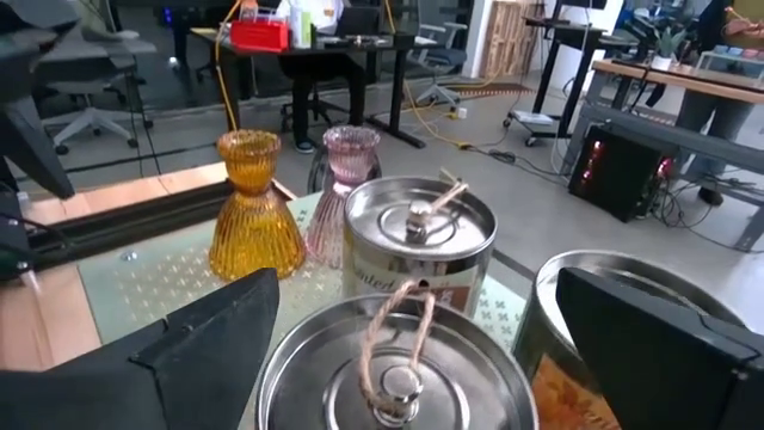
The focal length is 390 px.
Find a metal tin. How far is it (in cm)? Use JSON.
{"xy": [442, 256], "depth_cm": 16.3}
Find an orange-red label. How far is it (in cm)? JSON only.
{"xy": [574, 410], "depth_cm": 13.1}
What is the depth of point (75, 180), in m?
2.206
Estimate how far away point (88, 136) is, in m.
2.697
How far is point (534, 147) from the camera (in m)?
3.425
